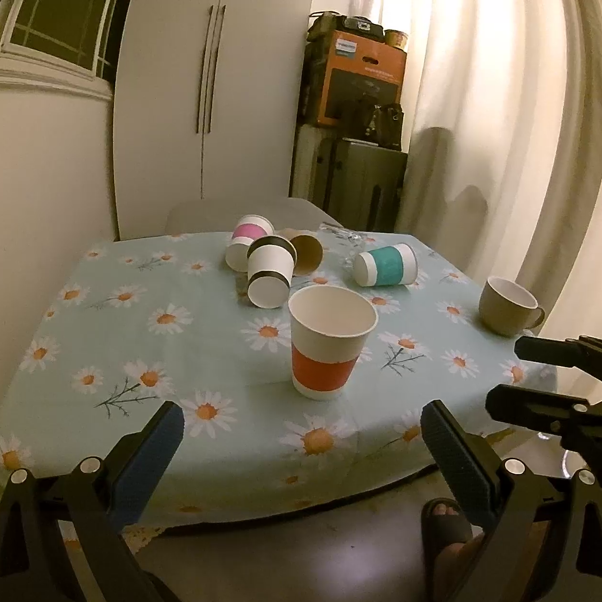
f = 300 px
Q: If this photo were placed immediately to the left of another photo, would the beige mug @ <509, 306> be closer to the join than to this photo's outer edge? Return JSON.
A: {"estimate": "yes"}
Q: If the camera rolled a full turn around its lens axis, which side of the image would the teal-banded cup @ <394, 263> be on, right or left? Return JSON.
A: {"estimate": "right"}
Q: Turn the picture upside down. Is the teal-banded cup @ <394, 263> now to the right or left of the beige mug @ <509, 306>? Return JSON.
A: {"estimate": "right"}
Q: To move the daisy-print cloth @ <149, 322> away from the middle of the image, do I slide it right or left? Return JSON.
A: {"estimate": "left"}
